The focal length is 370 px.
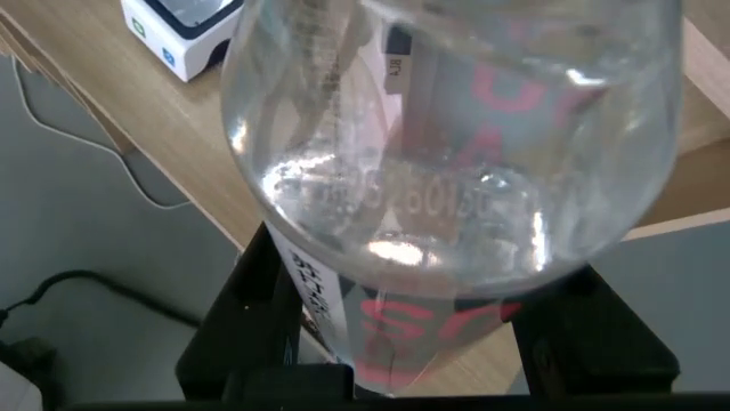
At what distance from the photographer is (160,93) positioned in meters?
0.395

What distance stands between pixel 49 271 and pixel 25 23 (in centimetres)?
74.8

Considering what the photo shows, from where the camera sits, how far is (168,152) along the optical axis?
15.02 inches

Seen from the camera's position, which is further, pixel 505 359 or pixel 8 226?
pixel 8 226

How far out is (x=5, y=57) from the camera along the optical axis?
0.991 meters

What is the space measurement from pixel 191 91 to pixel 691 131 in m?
0.579

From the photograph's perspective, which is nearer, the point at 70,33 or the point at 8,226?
the point at 70,33

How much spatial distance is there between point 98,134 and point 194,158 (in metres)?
0.831

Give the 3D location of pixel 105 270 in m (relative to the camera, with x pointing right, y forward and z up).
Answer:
(-0.649, 0.921, -0.165)

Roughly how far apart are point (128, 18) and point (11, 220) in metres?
0.825

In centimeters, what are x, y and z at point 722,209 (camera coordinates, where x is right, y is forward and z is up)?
(35.7, 36.8, -0.6)

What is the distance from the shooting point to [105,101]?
37.6 cm

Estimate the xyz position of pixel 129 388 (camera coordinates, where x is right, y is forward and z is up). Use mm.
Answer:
(-561, 876, -441)

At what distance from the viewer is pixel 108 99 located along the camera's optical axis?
37.7 centimetres

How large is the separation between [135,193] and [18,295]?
337mm

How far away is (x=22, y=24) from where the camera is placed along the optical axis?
373mm

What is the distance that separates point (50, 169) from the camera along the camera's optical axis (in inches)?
37.29

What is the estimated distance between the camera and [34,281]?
2.874ft

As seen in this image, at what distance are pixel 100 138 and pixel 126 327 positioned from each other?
0.507 meters

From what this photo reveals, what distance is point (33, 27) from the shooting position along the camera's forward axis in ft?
1.230

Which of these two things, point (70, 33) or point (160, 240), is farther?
point (160, 240)
